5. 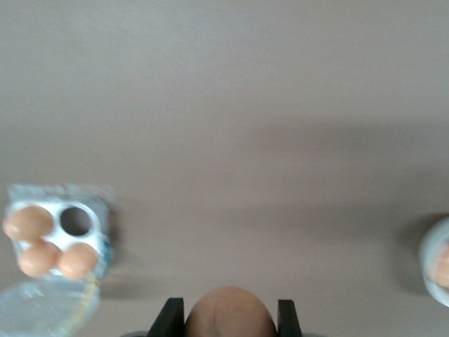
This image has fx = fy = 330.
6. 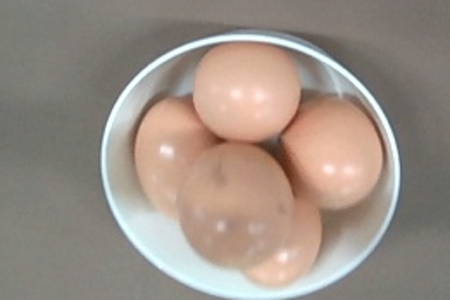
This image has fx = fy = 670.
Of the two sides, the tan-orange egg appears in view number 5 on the left.
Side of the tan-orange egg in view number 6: right.
